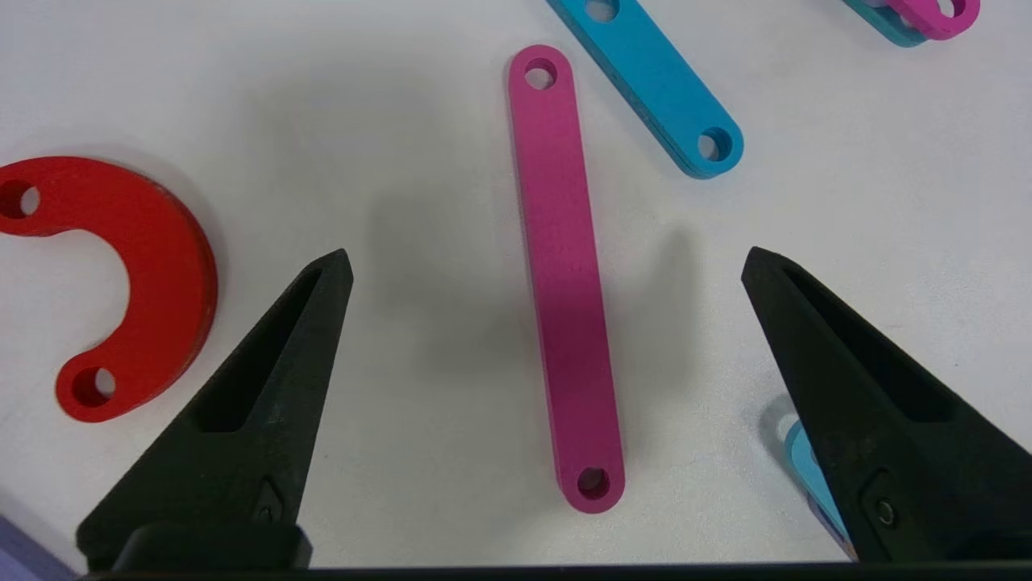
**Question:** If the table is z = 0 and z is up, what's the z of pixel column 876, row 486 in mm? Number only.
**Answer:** 71

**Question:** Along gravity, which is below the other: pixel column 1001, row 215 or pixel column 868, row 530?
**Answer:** pixel column 1001, row 215

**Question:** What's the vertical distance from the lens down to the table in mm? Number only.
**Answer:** 146

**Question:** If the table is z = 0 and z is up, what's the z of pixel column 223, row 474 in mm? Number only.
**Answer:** 74

